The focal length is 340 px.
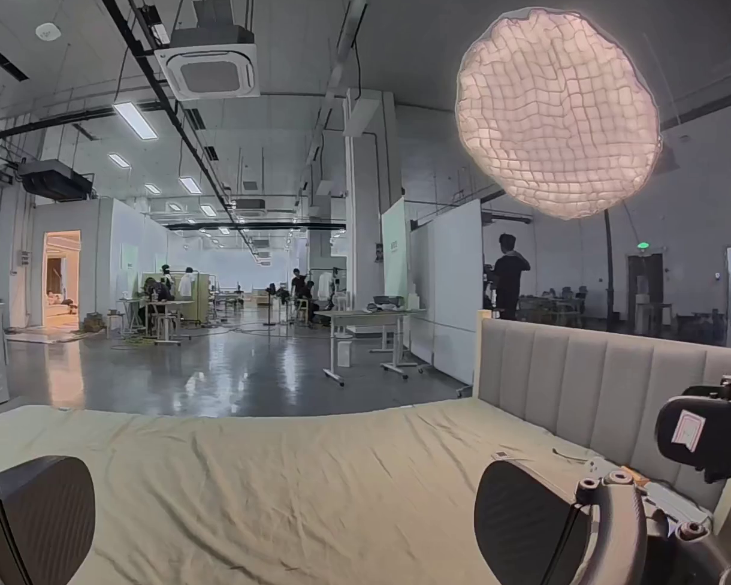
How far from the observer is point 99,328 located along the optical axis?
5368 millimetres

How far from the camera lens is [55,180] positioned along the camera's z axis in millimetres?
4606

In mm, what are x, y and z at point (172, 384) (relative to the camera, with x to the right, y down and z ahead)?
(-1937, 964, 3011)

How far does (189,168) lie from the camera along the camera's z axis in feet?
22.80

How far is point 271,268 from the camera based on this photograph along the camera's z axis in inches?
305.37

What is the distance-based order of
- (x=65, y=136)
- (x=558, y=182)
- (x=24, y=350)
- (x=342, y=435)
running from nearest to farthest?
1. (x=342, y=435)
2. (x=558, y=182)
3. (x=24, y=350)
4. (x=65, y=136)

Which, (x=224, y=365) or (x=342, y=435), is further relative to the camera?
(x=224, y=365)

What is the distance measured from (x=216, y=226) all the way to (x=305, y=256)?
223.9 centimetres

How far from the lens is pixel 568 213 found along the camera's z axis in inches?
51.45

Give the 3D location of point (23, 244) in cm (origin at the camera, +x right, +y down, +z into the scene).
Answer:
(-731.0, -111.2, 473.1)

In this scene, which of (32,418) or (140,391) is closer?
(32,418)

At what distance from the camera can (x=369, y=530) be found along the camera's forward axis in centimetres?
58.5

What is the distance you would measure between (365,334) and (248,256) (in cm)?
335.8

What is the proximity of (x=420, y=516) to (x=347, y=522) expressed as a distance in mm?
159

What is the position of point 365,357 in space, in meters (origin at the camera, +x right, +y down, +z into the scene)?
(0.011, 0.911, 4.775)

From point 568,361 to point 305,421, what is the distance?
0.93 meters

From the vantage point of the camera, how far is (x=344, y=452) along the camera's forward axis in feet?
3.11

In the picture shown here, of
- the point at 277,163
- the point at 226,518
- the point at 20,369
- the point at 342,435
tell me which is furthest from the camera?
the point at 277,163

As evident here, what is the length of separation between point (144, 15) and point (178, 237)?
504.7cm

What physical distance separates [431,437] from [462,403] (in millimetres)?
390

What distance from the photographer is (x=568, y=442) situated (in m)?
0.93

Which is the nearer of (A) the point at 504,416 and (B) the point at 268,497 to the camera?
(B) the point at 268,497

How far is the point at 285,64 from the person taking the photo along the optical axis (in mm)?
5385
